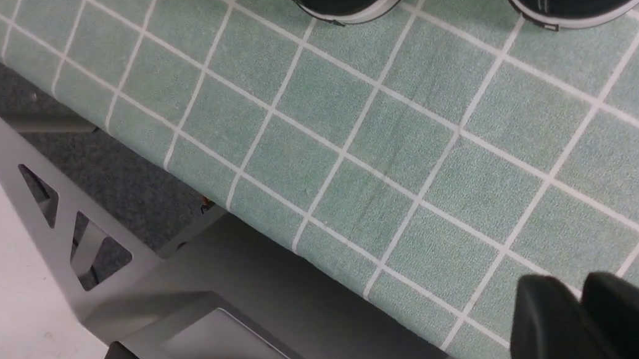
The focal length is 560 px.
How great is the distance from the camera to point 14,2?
397 mm

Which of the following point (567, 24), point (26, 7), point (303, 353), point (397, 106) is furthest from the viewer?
point (303, 353)

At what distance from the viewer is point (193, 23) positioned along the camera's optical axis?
346 mm

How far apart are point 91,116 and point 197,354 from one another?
220 mm

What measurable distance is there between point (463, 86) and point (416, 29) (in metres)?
0.039

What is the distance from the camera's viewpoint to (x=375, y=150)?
307mm

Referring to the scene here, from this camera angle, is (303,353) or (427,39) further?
(303,353)

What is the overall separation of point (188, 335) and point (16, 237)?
17.9 centimetres

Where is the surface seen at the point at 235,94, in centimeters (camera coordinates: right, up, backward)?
(-5.0, 5.1, -33.9)

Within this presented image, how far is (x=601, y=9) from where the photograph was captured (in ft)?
0.764

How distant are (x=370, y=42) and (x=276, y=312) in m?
0.433

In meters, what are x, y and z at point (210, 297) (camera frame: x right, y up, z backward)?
(-0.122, -0.134, -0.635)

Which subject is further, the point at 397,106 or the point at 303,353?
the point at 303,353

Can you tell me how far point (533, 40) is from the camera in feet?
0.892

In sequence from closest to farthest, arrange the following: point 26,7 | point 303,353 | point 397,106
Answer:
point 397,106, point 26,7, point 303,353

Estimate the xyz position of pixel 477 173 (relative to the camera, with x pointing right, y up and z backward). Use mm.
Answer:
(82, 3, -286)

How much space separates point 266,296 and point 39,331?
0.240m

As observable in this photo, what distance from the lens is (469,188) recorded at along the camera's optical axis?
0.288m

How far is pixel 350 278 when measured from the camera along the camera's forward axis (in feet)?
1.045

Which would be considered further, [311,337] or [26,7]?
[311,337]

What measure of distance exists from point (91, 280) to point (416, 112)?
1.591 ft

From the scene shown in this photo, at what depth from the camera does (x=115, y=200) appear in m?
1.585

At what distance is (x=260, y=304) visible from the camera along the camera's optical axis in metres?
0.664
